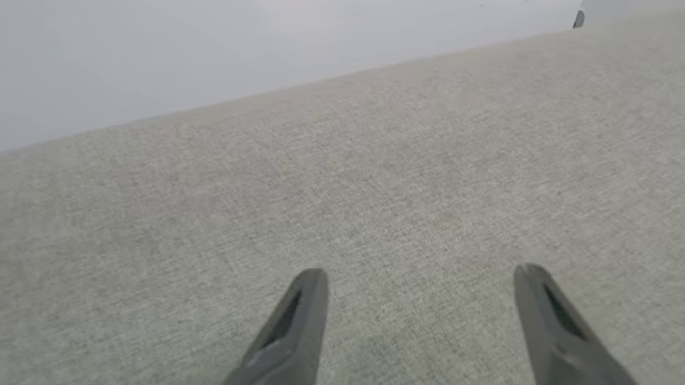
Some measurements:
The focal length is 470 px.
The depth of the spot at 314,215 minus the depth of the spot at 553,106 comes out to -5.8 centimeters.
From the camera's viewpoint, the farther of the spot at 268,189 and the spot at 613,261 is the spot at 268,189.
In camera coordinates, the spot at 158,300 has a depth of 16.5 centimeters.
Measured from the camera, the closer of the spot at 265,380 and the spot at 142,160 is the spot at 265,380.
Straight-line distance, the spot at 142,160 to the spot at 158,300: 8.3 centimeters.
